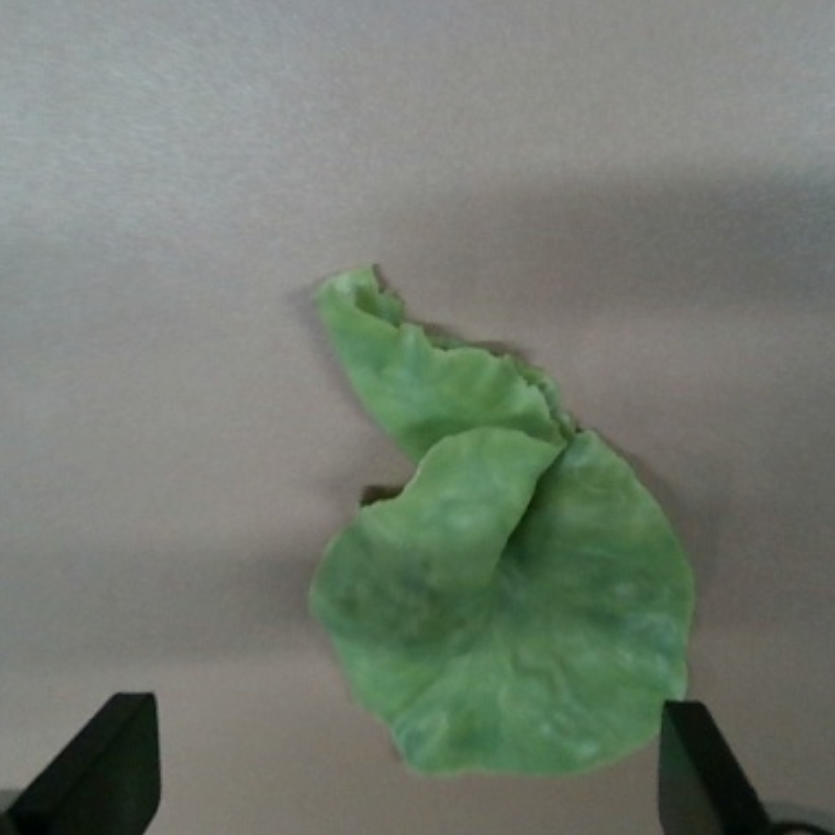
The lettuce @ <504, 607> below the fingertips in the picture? no
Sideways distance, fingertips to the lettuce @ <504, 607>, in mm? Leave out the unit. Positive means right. +21
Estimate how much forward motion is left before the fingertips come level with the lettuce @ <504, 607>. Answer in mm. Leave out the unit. 66
